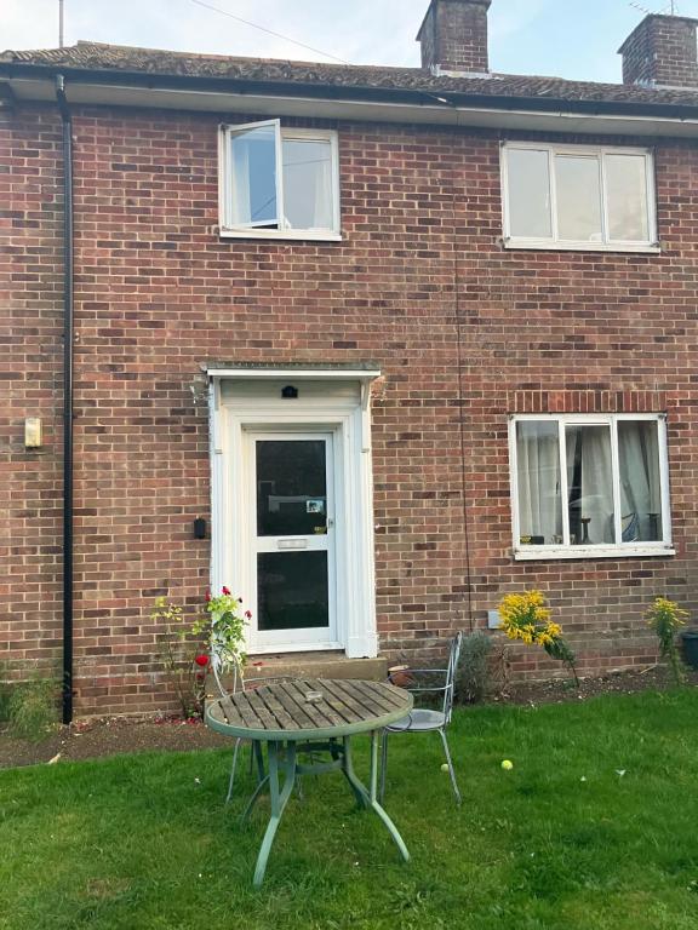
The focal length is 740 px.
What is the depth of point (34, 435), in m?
6.473
